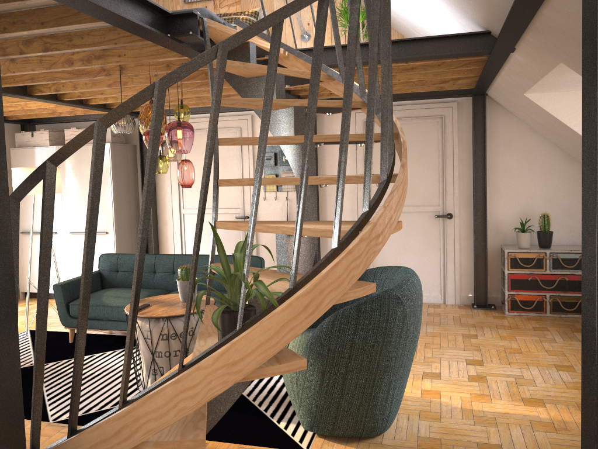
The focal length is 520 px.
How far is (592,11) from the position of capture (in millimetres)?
1195

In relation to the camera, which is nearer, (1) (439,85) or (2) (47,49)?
(2) (47,49)

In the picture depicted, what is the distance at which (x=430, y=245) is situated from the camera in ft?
19.7

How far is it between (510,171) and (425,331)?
81.2 inches

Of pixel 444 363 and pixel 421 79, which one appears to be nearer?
pixel 444 363

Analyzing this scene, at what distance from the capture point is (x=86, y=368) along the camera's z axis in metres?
4.35

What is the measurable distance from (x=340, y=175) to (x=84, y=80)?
342 centimetres

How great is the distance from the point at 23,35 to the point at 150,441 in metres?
2.65

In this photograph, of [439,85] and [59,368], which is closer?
[59,368]

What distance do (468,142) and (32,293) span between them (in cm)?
589

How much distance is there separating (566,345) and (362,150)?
292 cm

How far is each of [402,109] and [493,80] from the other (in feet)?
4.27

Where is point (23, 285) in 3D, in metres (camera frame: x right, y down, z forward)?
(-3.66, 1.10, 6.86)

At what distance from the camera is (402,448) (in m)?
2.95

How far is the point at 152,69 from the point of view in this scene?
395 cm

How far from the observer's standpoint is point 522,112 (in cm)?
522

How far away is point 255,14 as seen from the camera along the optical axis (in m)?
5.90

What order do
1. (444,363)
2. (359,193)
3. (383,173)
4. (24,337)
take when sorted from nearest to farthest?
(383,173) → (444,363) → (24,337) → (359,193)

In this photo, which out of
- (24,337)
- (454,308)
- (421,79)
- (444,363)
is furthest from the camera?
(454,308)

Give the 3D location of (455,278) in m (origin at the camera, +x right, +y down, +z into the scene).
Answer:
(1.80, 0.87, 5.93)

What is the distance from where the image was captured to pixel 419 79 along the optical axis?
15.3ft

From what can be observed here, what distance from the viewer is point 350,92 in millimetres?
2144

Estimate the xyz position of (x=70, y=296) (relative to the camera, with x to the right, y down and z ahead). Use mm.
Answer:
(-2219, 908, 5023)
